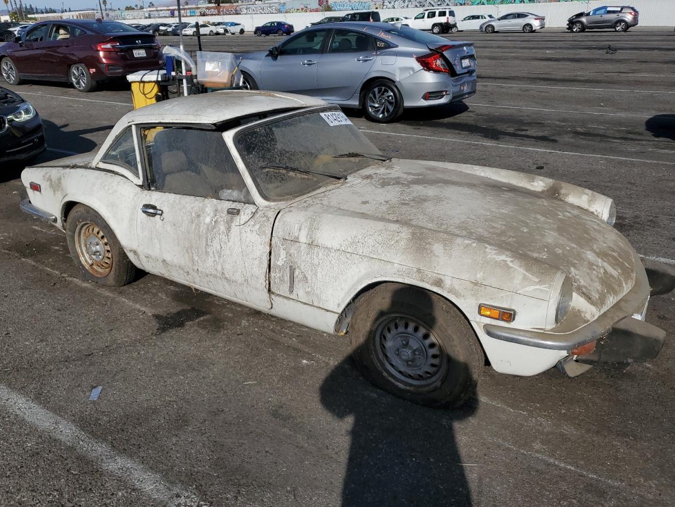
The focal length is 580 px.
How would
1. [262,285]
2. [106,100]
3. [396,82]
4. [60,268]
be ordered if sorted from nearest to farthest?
[262,285] < [60,268] < [396,82] < [106,100]

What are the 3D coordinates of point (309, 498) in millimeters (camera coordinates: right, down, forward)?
(-130, 1139, 2680)

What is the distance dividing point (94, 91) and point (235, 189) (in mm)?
13095

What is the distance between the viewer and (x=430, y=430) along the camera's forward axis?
10.2 ft

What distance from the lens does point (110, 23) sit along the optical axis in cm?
1473

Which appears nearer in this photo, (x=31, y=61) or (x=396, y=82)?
(x=396, y=82)

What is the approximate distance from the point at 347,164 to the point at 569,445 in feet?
7.77

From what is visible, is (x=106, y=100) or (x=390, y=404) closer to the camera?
(x=390, y=404)

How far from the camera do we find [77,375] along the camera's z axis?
3636 mm

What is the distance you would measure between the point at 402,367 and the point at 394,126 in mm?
7855

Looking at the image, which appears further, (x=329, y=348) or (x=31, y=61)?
(x=31, y=61)

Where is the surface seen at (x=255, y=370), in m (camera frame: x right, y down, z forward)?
(-0.52, 0.74, 3.67)

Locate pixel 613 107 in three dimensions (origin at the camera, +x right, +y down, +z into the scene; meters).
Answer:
(5.77, -3.05, 12.03)

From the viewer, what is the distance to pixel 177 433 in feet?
10.2

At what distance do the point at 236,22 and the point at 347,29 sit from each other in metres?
51.0

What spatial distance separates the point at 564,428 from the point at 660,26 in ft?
164

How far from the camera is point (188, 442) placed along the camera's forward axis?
3053 mm

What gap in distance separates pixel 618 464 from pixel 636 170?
5886mm

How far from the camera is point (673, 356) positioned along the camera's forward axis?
3.72 meters

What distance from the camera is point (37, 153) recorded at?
26.4 ft

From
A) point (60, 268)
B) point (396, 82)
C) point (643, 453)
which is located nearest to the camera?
point (643, 453)

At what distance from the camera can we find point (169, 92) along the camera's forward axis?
33.7ft

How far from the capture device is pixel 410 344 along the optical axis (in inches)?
126
